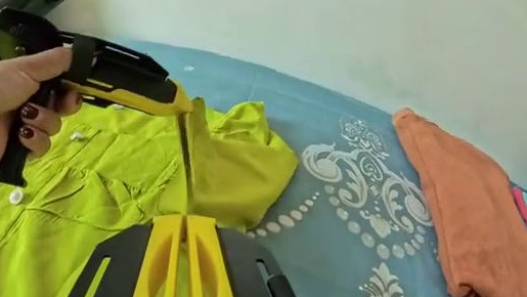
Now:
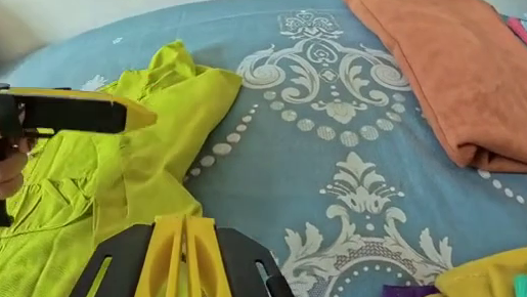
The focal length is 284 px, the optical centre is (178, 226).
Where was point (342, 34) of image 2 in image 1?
[388, 157]
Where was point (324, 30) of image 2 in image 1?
[375, 147]
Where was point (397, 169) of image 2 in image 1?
[411, 287]
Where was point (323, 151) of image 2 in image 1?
[364, 254]
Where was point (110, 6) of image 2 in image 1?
[190, 32]
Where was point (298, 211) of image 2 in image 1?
out of view
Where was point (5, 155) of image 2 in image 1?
moved
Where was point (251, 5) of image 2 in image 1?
[317, 96]
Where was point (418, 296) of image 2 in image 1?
out of view
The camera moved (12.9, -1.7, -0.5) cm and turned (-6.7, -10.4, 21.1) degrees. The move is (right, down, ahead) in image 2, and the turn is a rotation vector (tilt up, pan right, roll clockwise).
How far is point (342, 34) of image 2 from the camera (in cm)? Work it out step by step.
In image 1: (388, 157)
Lens distortion: too large to triangulate
Depth ≈ 37.5 cm
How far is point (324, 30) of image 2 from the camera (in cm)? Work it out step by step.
In image 1: (375, 147)
Lens distortion: too large to triangulate
Depth ≈ 39.2 cm
